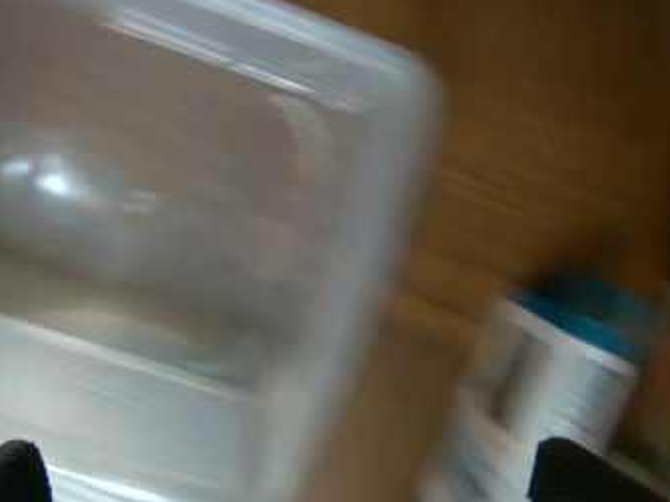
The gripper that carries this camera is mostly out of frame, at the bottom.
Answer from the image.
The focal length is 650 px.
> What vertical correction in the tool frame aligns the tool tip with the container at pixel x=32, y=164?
0.8 inches down
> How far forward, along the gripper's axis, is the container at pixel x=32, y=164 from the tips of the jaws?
around 9.3 inches
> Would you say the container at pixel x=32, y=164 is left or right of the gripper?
left
